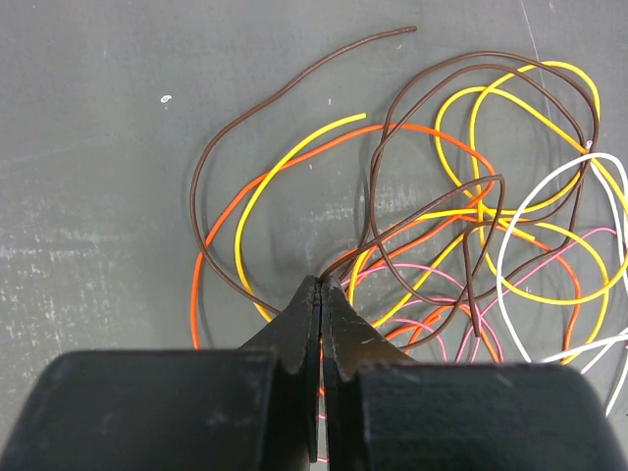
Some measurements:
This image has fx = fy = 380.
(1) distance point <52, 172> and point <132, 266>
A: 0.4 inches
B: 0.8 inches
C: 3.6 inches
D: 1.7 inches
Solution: D
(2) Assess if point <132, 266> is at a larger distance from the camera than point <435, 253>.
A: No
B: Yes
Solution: A
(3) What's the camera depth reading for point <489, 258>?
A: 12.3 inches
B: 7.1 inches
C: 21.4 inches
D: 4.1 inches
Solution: B
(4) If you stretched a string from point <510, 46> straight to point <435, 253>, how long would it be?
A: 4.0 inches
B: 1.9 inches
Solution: A
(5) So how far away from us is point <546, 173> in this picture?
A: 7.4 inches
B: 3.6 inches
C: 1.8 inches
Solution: A
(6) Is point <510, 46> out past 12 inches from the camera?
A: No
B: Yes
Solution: A
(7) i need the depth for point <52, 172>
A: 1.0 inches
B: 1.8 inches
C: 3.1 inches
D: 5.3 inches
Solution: D
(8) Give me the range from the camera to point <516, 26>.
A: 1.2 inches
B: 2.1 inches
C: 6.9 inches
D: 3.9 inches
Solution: C
